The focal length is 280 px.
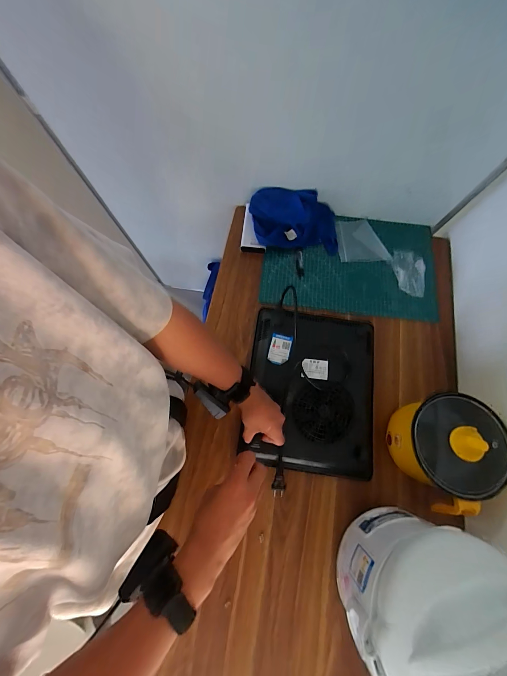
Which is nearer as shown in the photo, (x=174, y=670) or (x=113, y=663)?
(x=113, y=663)

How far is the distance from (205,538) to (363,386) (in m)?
0.41

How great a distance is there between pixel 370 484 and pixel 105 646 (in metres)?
0.53

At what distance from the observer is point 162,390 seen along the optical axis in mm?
350

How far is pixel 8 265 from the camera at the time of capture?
17.8cm

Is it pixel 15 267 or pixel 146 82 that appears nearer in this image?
pixel 15 267

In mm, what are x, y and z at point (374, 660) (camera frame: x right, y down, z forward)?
(148, 394, 345)

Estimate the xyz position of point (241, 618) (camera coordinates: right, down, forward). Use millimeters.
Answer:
(-22, 514, 519)

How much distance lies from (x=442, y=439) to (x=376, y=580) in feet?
0.99

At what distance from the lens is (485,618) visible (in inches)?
12.98

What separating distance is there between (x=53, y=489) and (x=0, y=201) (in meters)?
0.21

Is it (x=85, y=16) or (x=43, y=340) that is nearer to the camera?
(x=43, y=340)

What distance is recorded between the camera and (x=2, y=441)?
7.29 inches

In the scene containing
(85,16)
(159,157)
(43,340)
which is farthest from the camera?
(159,157)

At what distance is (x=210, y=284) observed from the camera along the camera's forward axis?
3.822ft

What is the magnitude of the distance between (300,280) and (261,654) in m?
0.75

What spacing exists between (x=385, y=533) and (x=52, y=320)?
21.46 inches

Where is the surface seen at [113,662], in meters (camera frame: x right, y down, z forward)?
(-0.132, 0.307, 0.267)

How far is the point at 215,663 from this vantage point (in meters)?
0.49

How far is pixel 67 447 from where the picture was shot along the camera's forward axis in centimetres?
23.2

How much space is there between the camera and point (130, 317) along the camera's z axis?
0.963 feet

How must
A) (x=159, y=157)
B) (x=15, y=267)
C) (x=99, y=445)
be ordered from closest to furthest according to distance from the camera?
1. (x=15, y=267)
2. (x=99, y=445)
3. (x=159, y=157)

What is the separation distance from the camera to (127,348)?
0.29m
